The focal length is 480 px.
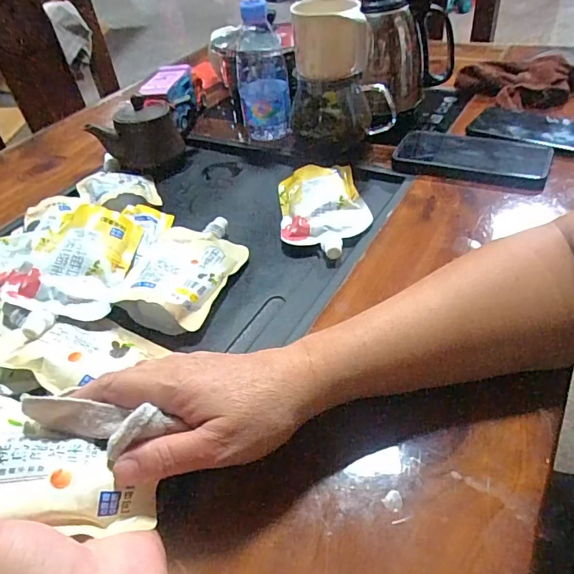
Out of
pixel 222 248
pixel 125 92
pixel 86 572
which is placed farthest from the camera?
pixel 125 92

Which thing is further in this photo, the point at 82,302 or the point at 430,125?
the point at 430,125

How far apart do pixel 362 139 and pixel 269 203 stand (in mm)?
152

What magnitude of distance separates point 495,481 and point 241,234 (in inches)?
13.13

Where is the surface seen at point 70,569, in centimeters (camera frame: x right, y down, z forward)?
(-8.9, 11.6, 19.7)

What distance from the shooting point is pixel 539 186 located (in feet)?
1.66

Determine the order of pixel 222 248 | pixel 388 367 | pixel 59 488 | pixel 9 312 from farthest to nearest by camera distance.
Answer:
pixel 222 248, pixel 9 312, pixel 388 367, pixel 59 488

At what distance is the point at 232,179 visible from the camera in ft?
1.98

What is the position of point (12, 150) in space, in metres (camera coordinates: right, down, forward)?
(-0.403, -0.201, 0.705)

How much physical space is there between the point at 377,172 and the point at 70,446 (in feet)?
1.43

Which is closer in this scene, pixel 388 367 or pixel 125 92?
pixel 388 367

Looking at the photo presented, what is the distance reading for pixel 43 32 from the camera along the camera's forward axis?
113.6cm

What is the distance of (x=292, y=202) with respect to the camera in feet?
1.68

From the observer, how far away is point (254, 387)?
269 millimetres

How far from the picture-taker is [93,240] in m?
0.44

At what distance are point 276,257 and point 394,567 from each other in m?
0.30

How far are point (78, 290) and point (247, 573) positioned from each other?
26.8 cm

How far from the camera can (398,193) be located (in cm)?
53.0

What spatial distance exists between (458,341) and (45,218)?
0.44m

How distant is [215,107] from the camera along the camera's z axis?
0.79 meters

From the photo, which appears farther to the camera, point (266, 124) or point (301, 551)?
point (266, 124)

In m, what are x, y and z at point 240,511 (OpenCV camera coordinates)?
(-0.027, 0.131, 0.281)

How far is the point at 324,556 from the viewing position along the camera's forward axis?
10.35 inches
